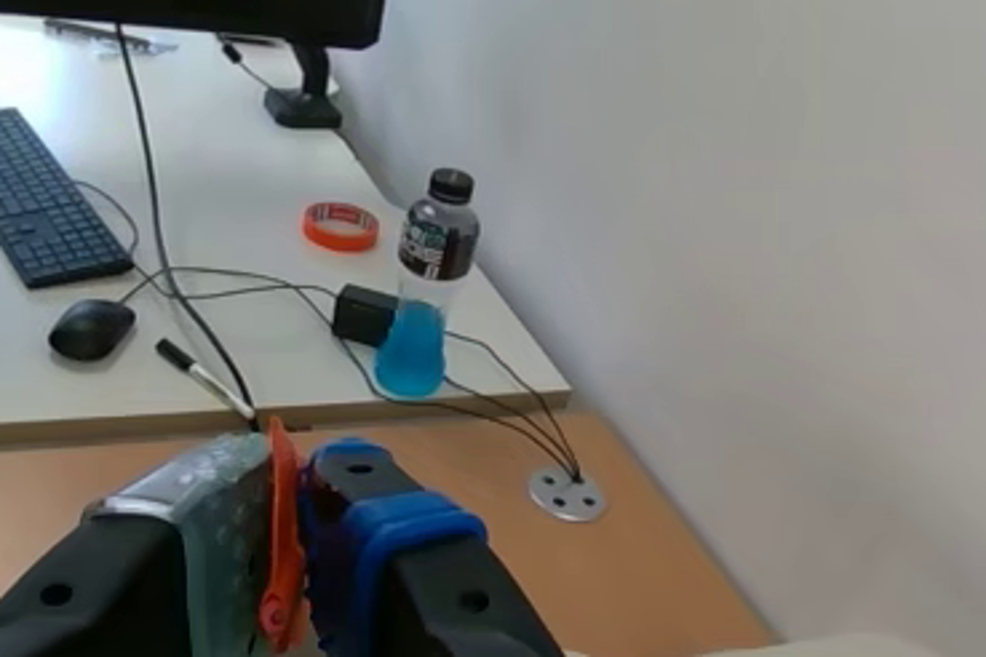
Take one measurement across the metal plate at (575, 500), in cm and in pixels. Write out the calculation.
Physical size ≈ 7.2 cm
Opposite edges: (531, 488), (607, 503)
Size in the image = √((607 − 531)² + (503 − 488)²) = 77 px
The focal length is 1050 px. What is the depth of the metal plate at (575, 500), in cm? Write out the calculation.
Distance from the camera = focal length × physical size ÷ size in the image = 1050 × 7.2 ÷ 77 = 98.2 cm
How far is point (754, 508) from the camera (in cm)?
89.0
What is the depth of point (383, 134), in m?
1.524
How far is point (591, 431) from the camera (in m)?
1.054
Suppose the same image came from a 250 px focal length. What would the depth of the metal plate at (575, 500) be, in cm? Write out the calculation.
Distance from the camera = focal length × physical size ÷ size in the image = 250 × 7.2 ÷ 77 = 23.4 cm
